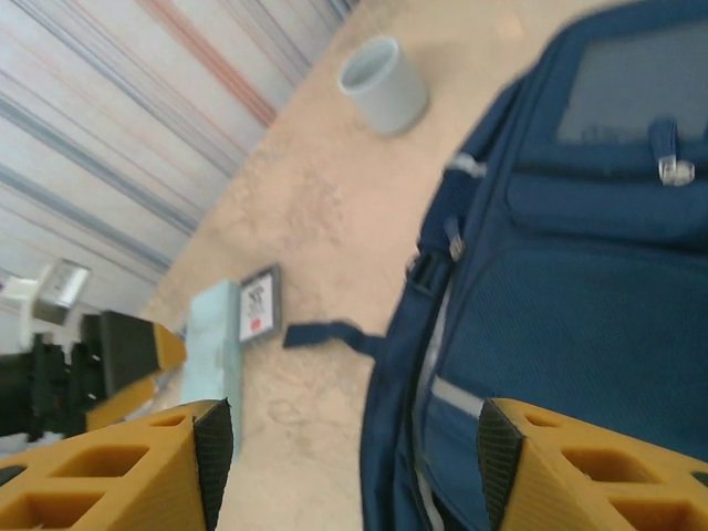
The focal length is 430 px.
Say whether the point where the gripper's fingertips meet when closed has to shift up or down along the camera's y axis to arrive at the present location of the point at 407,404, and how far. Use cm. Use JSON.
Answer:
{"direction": "down", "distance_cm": 5.1}

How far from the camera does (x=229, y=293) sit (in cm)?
47.7

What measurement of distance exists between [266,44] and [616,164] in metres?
0.560

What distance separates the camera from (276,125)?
2.122 feet

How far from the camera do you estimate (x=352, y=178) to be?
486 mm

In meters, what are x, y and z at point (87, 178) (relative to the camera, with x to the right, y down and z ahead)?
(-0.352, -0.113, 0.563)

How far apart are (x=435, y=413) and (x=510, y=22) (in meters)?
0.420

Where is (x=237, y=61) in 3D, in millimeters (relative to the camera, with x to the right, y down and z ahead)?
(-174, -297, 629)

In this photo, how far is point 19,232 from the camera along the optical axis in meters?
0.536

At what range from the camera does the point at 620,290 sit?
0.208 m

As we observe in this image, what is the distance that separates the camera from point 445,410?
0.232m

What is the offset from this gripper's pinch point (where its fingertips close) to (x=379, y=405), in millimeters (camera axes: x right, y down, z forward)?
(15, 56, 188)

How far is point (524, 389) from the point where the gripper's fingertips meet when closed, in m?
0.148

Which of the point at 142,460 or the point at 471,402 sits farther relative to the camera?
the point at 471,402

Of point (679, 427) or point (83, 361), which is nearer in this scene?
point (679, 427)

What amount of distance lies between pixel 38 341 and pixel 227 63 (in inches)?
18.89

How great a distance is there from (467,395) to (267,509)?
22.1 cm

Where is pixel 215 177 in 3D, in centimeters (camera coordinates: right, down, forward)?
(-21.9, -13.5, 67.0)

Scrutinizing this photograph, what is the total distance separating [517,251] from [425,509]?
151 millimetres

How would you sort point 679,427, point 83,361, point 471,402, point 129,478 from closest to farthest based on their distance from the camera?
point 129,478 → point 679,427 → point 471,402 → point 83,361

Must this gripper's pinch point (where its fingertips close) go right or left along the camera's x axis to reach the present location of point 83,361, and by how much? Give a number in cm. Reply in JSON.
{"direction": "left", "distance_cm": 17.7}

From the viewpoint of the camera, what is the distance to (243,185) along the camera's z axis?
2.028 feet

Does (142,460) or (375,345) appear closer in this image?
(142,460)

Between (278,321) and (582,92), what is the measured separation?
324 mm

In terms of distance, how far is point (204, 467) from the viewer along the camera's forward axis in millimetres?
81

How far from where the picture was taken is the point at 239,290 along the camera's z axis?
488mm

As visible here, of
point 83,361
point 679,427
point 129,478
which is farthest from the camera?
point 83,361
